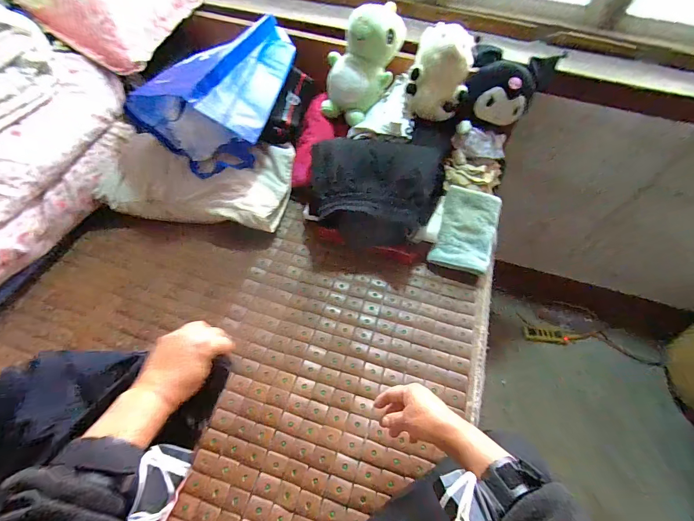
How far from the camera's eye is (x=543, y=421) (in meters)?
1.276

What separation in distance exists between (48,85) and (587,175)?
147.3 cm

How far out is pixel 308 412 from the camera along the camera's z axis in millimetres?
580

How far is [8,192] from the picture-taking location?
60.1 cm

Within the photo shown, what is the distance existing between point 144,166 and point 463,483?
878 mm

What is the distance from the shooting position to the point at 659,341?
1.260 m

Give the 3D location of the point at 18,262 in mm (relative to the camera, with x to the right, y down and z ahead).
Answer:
(-657, 5, 660)

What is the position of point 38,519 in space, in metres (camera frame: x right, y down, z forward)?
(-0.223, 0.187, 0.239)

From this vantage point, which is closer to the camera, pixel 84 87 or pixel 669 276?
pixel 84 87

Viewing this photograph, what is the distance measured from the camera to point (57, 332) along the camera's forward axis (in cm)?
66.6

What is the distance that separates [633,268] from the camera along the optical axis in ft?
3.977

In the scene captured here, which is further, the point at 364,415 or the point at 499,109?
the point at 499,109

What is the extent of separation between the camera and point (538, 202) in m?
1.336

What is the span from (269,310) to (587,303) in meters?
1.434

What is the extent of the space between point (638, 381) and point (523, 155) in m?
0.934

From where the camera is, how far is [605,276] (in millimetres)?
1361

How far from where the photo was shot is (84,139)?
0.719m

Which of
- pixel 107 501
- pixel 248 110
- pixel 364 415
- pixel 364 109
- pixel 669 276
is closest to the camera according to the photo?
pixel 107 501

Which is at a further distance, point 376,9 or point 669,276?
point 669,276

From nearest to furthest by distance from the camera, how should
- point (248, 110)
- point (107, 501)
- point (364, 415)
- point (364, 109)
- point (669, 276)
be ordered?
point (107, 501) < point (364, 415) < point (248, 110) < point (364, 109) < point (669, 276)

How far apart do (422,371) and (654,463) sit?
3.650 feet

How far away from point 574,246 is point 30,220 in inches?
65.60

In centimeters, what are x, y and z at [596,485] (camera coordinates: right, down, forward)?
(87.5, 78.9, 115.9)
